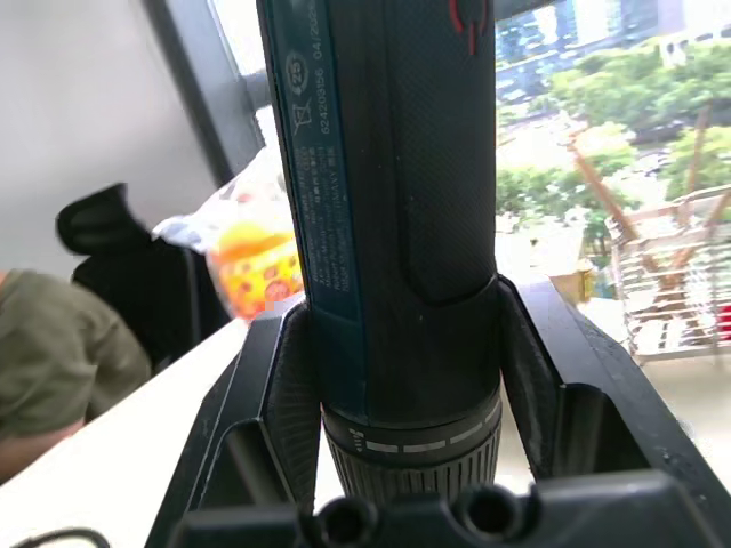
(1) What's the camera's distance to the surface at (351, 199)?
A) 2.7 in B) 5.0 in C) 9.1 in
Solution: A
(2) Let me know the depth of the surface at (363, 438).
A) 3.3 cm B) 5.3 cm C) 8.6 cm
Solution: C
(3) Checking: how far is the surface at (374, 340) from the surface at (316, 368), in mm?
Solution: 17 mm
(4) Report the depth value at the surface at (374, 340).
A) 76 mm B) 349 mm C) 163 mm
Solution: A
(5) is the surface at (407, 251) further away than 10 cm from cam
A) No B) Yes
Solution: A
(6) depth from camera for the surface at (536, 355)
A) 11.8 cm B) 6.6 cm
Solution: B
